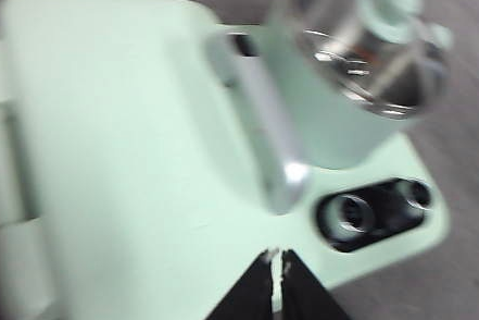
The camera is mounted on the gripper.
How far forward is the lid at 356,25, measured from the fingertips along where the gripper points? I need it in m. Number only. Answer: 0.293
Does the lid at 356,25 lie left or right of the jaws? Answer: right
